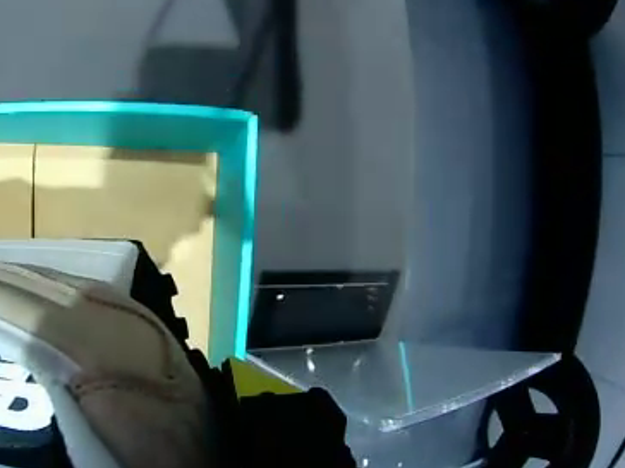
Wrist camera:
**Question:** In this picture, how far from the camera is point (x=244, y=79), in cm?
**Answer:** About 40.5 centimetres from the camera.

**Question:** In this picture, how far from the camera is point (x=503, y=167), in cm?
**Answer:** About 144.9 centimetres from the camera.

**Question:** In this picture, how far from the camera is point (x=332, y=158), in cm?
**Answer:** About 46.2 centimetres from the camera.

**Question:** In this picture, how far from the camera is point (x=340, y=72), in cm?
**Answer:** About 45.6 centimetres from the camera.

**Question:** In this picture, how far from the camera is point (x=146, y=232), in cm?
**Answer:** About 37.4 centimetres from the camera.

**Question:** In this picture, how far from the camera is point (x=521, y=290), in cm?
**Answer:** About 161.7 centimetres from the camera.

